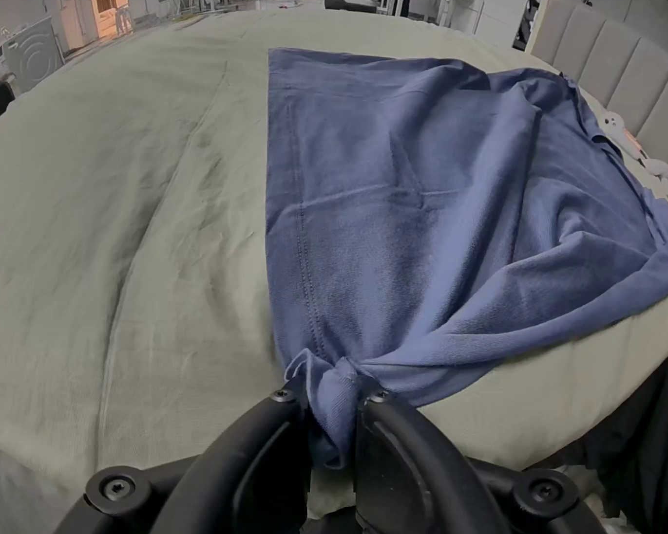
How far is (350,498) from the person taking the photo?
0.080 metres

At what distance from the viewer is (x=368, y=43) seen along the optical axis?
360mm

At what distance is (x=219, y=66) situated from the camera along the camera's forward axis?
0.260 m

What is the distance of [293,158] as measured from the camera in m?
0.159

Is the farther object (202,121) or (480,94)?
(480,94)

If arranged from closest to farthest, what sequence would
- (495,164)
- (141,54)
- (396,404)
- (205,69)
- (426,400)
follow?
(396,404), (426,400), (495,164), (205,69), (141,54)

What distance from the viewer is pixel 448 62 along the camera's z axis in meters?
0.271

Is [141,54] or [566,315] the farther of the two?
[141,54]

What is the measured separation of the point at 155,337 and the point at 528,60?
1189mm

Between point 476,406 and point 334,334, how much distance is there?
2.71 inches

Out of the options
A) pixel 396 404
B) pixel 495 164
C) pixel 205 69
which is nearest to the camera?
pixel 396 404

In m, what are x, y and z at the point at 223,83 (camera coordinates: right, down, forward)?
(-0.113, -0.188, 0.229)

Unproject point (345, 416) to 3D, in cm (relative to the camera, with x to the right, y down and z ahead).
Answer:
(0.4, 5.0, 8.4)

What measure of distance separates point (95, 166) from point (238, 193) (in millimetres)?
139

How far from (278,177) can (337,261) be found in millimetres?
63

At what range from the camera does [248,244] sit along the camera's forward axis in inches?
5.08

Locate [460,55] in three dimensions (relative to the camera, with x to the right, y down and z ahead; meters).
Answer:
(0.260, -0.429, 0.417)

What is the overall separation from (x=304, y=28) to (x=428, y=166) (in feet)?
1.548

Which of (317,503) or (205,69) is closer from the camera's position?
(317,503)

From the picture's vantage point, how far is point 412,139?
18.2 centimetres

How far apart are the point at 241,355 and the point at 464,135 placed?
0.727 feet

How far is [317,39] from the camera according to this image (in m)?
0.352

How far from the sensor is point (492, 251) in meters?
0.132
